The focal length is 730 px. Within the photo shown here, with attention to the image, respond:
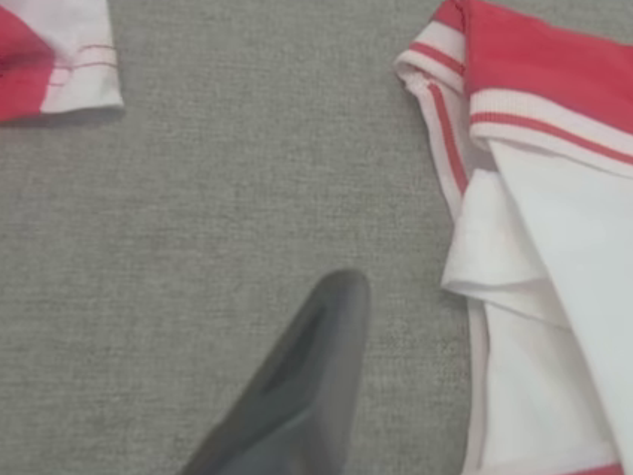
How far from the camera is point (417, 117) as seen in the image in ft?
0.689

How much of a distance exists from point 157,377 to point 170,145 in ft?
0.205

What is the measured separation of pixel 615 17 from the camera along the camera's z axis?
0.247m

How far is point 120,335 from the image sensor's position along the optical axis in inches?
6.75

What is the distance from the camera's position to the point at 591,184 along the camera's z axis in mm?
179

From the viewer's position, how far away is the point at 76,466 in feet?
0.514

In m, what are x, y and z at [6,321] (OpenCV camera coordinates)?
(-0.062, 0.017, 0.173)

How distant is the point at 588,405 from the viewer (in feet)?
0.496

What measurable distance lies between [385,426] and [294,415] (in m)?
0.082

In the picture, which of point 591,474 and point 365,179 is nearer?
point 591,474

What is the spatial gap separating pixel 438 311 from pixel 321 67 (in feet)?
0.280

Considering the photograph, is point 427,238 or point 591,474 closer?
point 591,474

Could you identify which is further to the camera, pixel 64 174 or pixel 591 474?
pixel 64 174

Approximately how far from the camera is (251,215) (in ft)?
0.619

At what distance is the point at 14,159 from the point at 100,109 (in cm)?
2.4

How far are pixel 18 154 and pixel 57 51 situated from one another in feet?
0.089

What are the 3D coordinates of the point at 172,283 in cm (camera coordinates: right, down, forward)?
(-3.0, 1.0, 17.8)

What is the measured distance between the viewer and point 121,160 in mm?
197

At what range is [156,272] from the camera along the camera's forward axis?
0.179 meters

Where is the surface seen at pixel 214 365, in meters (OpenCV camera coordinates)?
(-0.020, 0.027, 0.167)

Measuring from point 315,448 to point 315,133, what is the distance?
13.0 centimetres
